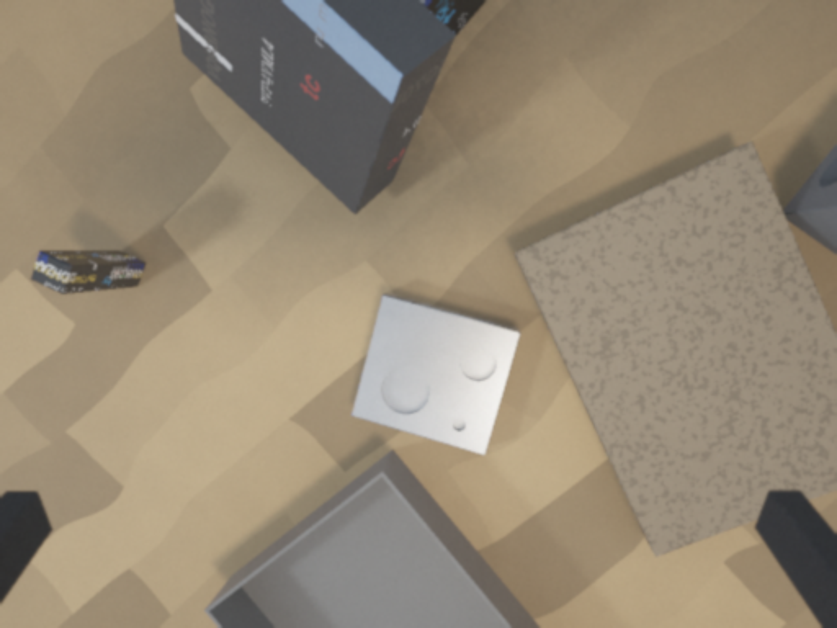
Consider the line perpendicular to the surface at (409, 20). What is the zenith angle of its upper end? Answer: around 32°
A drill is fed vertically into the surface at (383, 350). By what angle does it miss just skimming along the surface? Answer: around 90°
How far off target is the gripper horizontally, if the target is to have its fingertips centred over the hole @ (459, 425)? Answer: around 3.6 cm
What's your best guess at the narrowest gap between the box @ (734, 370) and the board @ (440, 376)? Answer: around 1.1 cm
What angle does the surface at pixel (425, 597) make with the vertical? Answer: around 90°
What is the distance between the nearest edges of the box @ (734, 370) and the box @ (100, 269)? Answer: around 16.7 cm
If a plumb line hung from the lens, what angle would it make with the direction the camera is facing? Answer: around 9°
